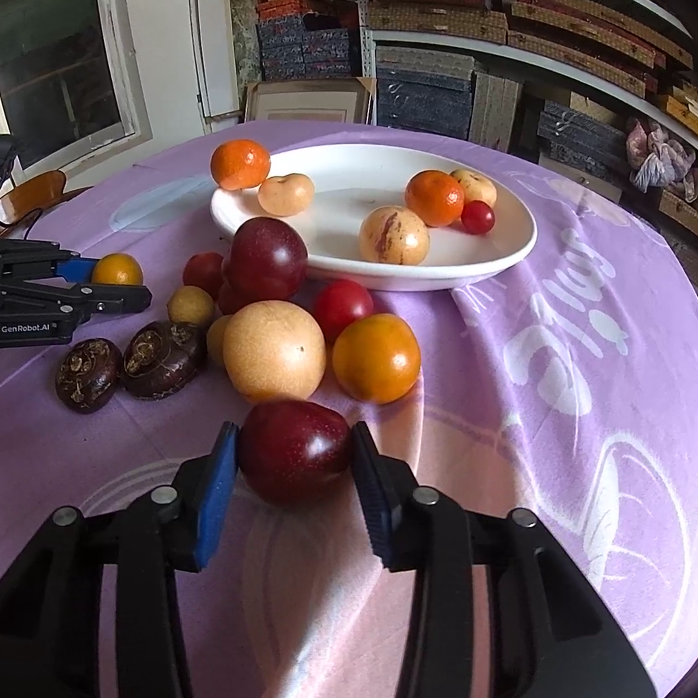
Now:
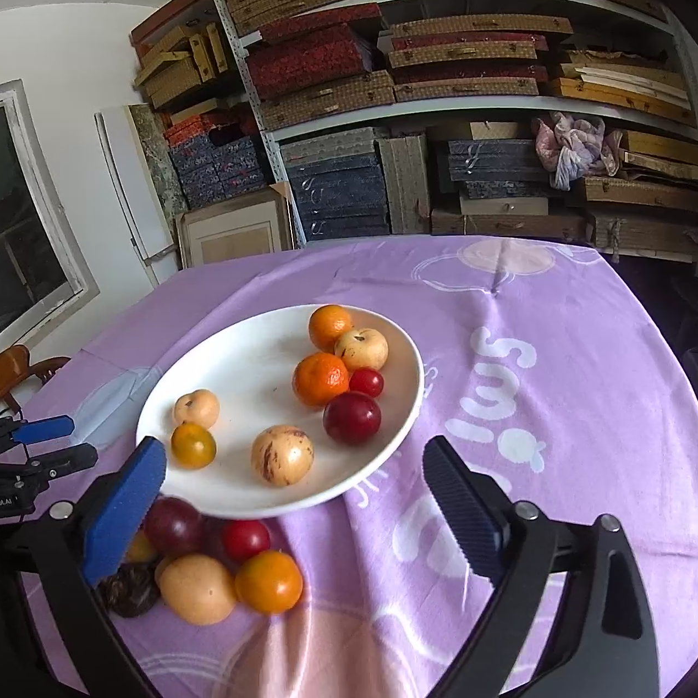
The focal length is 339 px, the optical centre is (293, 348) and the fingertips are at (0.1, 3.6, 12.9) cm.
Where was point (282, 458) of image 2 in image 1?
[404, 231]
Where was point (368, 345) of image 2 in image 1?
[482, 185]
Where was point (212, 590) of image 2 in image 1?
[304, 347]
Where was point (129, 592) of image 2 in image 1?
[162, 355]
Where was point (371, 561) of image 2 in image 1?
[497, 360]
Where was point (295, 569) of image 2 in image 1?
[414, 345]
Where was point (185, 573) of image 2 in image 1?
[274, 314]
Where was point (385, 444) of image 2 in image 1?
[504, 257]
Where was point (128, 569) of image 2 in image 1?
[168, 327]
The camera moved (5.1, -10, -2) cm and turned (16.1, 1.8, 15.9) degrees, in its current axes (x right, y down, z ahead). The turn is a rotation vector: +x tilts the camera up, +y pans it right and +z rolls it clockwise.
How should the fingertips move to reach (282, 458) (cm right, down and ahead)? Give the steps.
In image 1: (404, 231)
Lens distortion: too large to triangulate
Depth by eye ≈ 21.2 cm
Right of the camera ≈ -0.7 cm
Down from the camera ≈ 7.1 cm
From the fingertips = (right, down, depth) - fingertips = (-0.7, 7.1, 21.2) - (0.1, 3.6, 12.9) = (-0.8, 3.5, 8.3) cm
Is that point where the fingertips would close? no
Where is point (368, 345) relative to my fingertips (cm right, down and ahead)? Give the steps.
In image 1: (482, 185)
Lens distortion: too large to triangulate
Depth by eye ≈ 28.0 cm
Right of the camera = (x - centre x) · depth / focal length = (368 - 293) · 28.0 / 339 = 6.2 cm
Down from the camera = (y - centre y) · depth / focal length = (345 - 348) · 28.0 / 339 = -0.2 cm
From the fingertips = (right, down, depth) - fingertips = (6.2, -0.2, 28.0) - (0.1, 3.6, 12.9) = (6.1, -3.8, 15.1) cm
Is that point where the fingertips would close? no
